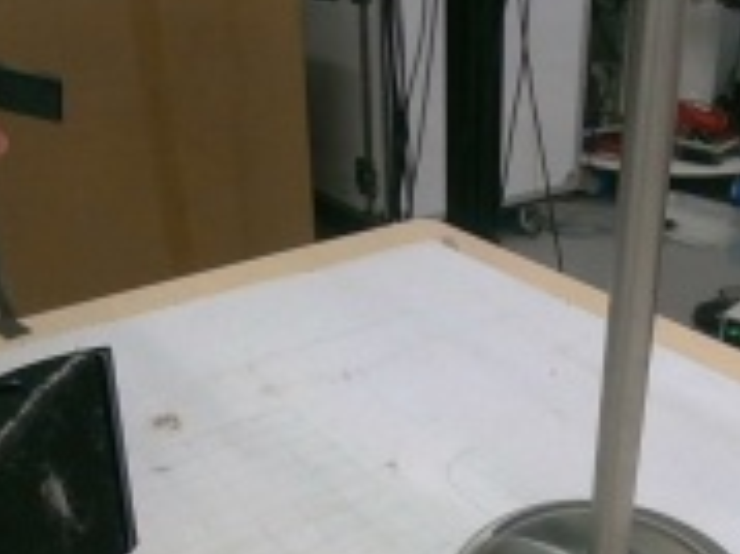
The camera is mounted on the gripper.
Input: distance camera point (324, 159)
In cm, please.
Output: 266.5
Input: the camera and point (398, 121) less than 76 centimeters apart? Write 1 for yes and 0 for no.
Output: 0
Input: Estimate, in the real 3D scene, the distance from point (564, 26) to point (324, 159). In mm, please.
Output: 806
